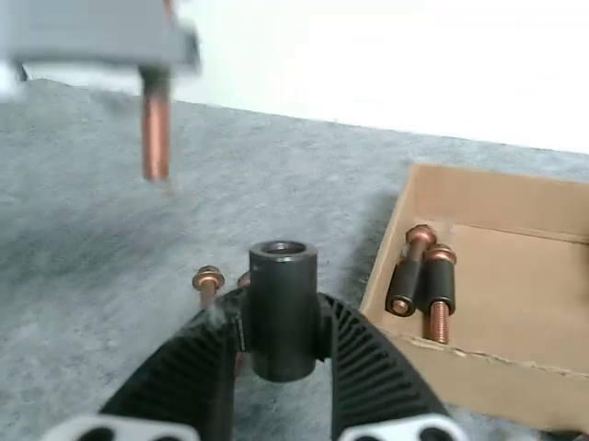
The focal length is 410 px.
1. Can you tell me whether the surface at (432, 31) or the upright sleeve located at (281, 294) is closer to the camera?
The upright sleeve located at (281, 294)
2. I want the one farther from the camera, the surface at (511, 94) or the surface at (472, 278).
The surface at (511, 94)
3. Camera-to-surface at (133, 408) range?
77 mm
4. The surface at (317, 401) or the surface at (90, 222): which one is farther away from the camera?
The surface at (90, 222)
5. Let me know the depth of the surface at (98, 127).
475 mm
